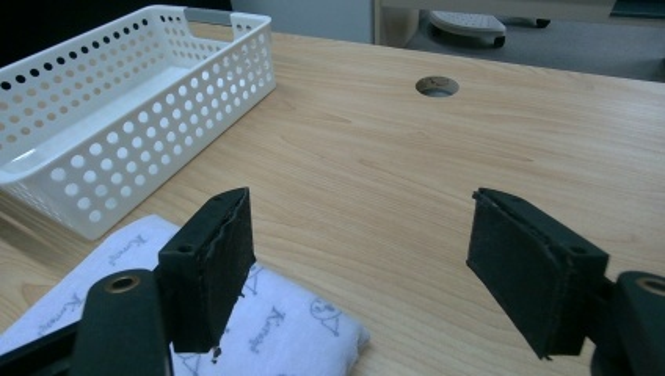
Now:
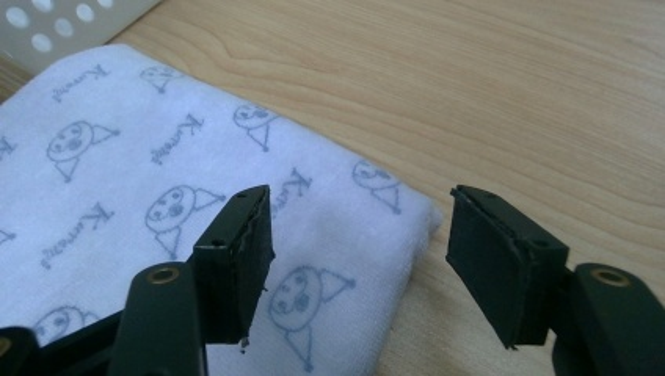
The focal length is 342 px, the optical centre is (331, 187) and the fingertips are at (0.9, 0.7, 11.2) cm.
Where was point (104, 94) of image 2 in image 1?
[145, 258]
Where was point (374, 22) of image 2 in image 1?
[327, 186]
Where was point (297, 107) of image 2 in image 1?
[275, 254]
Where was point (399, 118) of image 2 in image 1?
[345, 260]
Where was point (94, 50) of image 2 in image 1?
[136, 223]
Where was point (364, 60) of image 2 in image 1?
[321, 216]
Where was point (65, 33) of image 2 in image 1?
[110, 206]
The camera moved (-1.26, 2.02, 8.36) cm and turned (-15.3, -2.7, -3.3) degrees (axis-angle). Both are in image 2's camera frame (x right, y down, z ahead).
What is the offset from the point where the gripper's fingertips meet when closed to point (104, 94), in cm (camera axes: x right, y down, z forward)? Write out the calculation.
Same point in image 1: (145, 258)
Lens distortion: small
Corrected for the turn = (145, 258) rotated by (15.3, 2.7, 3.3) degrees = (167, 155)
Shift in x = 167 - 104 = 63 px
Pixels from centre = 167 - 331 = -164 px
Depth = (focal length * move right - pixels from centre * move ahead) / shift = (342 * (-1.26) - (-164) * 8.36) / 63 = (-430.92 - (-1371.04)) / 63 = 940.12 / 63 = 14.9 cm
Right of the camera = (x - centre x) * depth / focal length = (104 - 331) * 14.9 / 342 = -9.9 cm
Down from the camera = (y - centre y) * depth / focal length = (94 - 187) * 14.9 / 342 = -4.1 cm
From the fingertips = (right, down, depth) - fingertips = (-9.9, -4.1, 14.9) - (0.9, 0.7, 11.2) = (-10.8, -4.8, 3.7) cm
Would the fingertips close on that exact spot? no
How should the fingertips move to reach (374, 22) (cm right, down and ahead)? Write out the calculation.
Same point in image 1: (327, 186)
Lens distortion: small
Corrected for the turn = (327, 186) rotated by (15.3, 2.7, 3.3) degrees = (346, 93)
Shift in y = 93 - 22 = 71 px
Pixels from centre = 93 - 187 = -94 px
Depth = (focal length * move down - pixels from centre * move ahead) / shift = (342 * 2.02 - (-94) * 8.36) / 71 = (690.84 - (-785.84)) / 71 = 1476.68 / 71 = 20.8 cm
Right of the camera = (x - centre x) * depth / focal length = (374 - 331) * 20.8 / 342 = 2.6 cm
Down from the camera = (y - centre y) * depth / focal length = (22 - 187) * 20.8 / 342 = -10.0 cm
From the fingertips = (right, down, depth) - fingertips = (2.6, -10.0, 20.8) - (0.9, 0.7, 11.2) = (1.7, -10.7, 9.6) cm
Would the fingertips close on that exact spot? no
